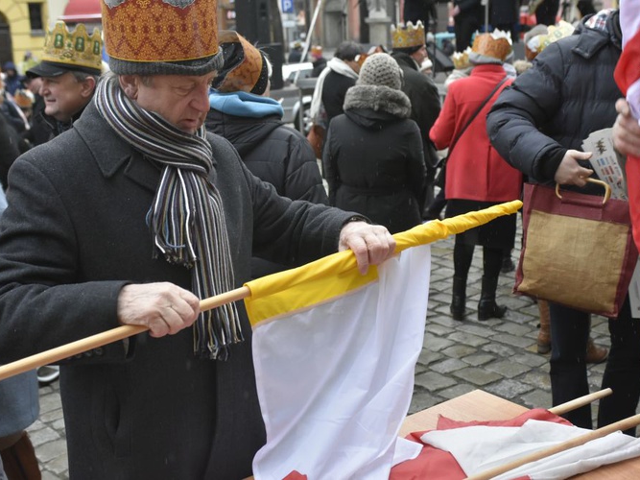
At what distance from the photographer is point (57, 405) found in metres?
5.05

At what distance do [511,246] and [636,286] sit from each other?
113 inches

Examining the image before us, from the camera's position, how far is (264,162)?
3689mm

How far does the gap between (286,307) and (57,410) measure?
327 cm

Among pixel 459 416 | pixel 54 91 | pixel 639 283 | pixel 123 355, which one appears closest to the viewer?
pixel 123 355

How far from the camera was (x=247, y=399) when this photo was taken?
2.30 meters

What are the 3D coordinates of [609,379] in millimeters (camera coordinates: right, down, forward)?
(1246, 600, 3591)

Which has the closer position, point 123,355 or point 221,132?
point 123,355

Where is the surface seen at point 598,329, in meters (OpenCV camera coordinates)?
(1.92, 0.62, 5.77)

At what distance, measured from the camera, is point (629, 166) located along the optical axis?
99.6 inches

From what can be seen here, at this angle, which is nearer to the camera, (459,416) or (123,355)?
(123,355)

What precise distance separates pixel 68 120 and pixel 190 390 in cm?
234

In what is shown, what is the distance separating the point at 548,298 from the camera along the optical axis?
11.0ft

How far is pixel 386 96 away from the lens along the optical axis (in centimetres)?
541

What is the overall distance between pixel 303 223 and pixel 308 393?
0.54m

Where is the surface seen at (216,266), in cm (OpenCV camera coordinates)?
(-27, 7, 215)

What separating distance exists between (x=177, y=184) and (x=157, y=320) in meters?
0.45

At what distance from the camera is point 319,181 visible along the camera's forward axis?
372cm

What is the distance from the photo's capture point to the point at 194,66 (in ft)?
6.83

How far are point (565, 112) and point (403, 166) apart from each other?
2179 mm

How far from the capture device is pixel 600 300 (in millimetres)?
3196

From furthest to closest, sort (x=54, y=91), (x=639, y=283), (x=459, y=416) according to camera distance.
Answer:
(x=54, y=91) → (x=639, y=283) → (x=459, y=416)

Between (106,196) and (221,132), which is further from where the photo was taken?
(221,132)
